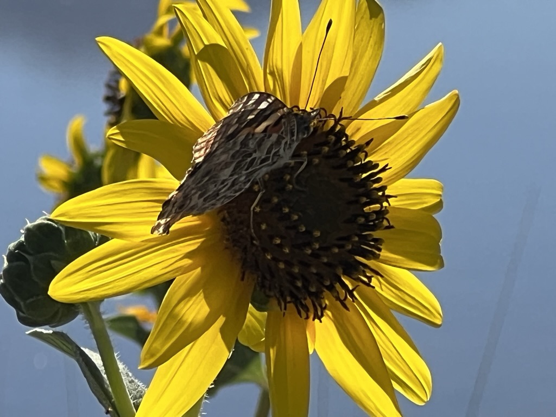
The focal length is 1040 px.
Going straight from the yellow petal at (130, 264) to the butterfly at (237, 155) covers 0.9 in.
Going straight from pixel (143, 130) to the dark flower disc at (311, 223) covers 1.5 in.
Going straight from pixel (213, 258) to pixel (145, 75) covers 1.3 in.
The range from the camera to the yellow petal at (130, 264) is 6.2 in.
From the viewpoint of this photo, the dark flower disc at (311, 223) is 7.1 in away.
